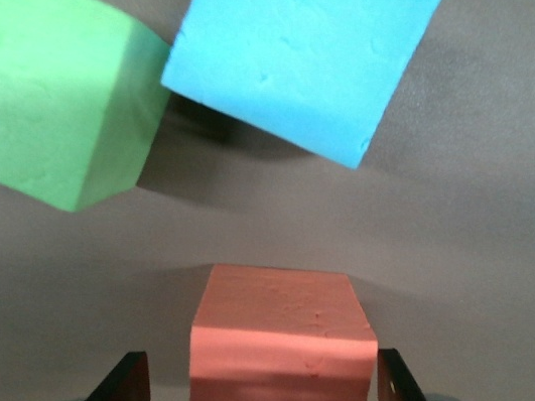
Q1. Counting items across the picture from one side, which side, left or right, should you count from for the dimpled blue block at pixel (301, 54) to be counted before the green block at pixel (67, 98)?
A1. right

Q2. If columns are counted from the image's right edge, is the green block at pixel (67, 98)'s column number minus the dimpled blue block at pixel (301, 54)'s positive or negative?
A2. positive

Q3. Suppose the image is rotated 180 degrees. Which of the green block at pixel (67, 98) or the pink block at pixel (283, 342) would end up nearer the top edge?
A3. the pink block

